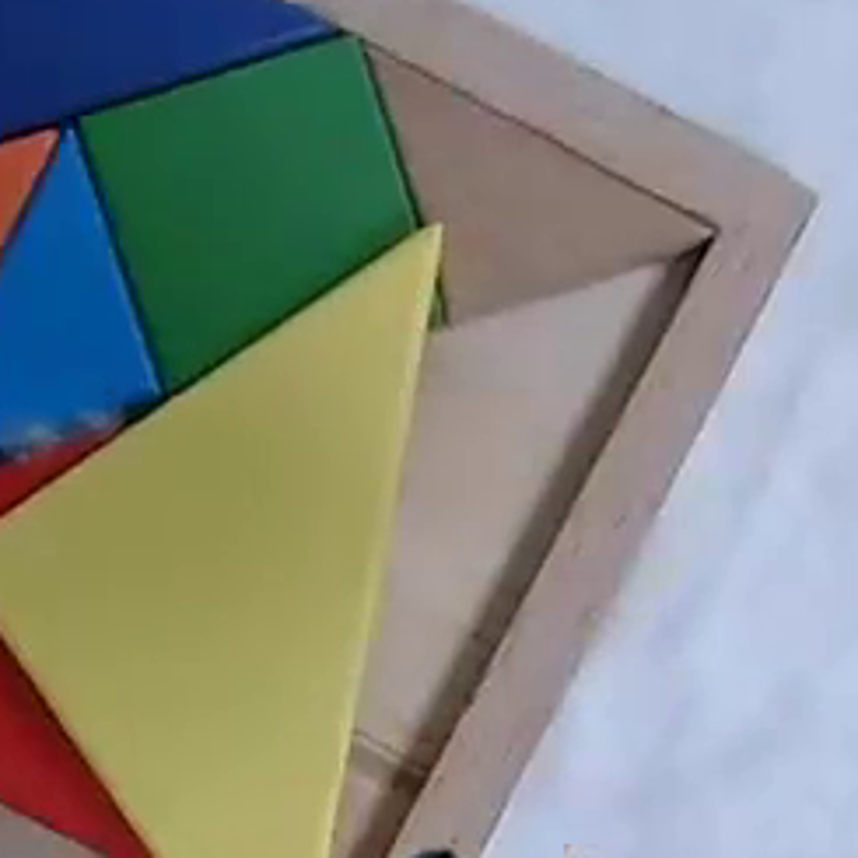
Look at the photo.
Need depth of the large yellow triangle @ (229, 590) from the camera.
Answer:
About 0.192 m
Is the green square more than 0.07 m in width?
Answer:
No
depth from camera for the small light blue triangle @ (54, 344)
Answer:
About 0.189 m
